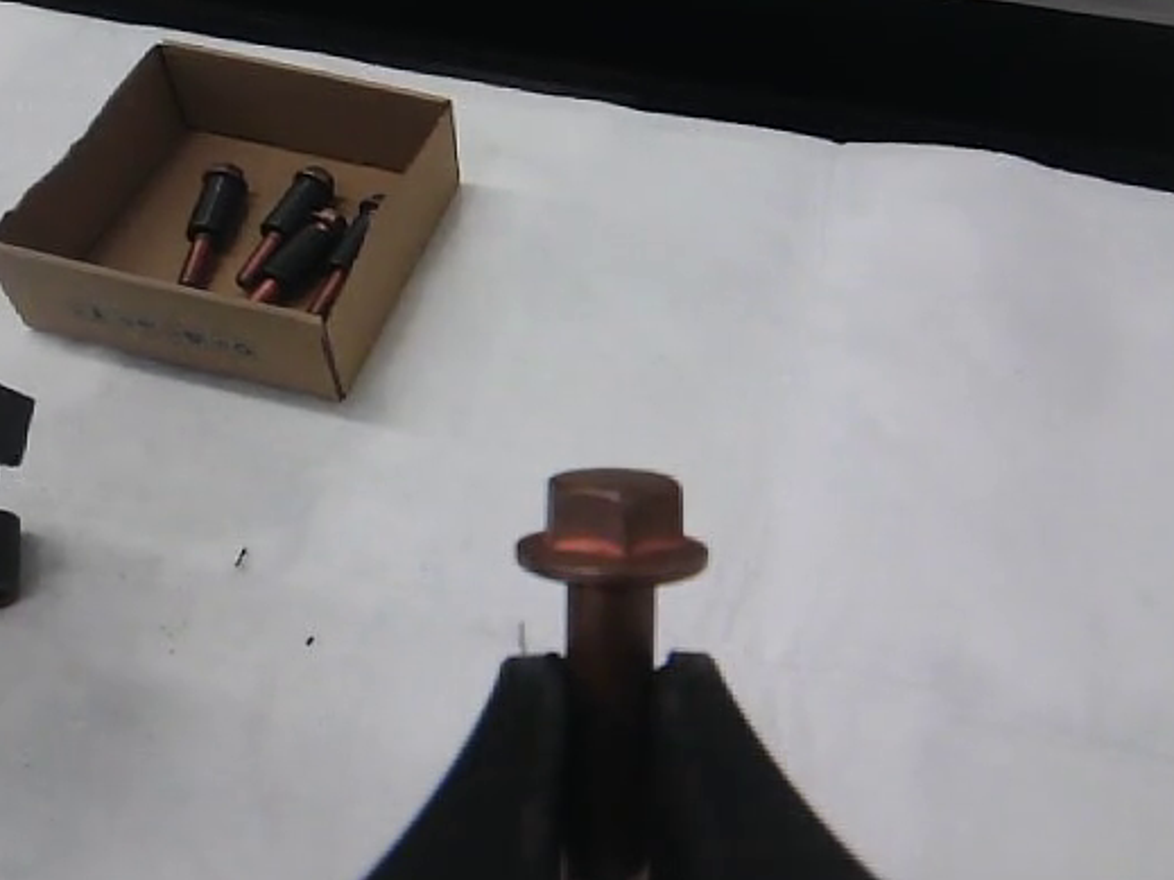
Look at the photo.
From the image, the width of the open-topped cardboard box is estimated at 16.5 cm.
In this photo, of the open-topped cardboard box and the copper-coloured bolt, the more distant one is the open-topped cardboard box.
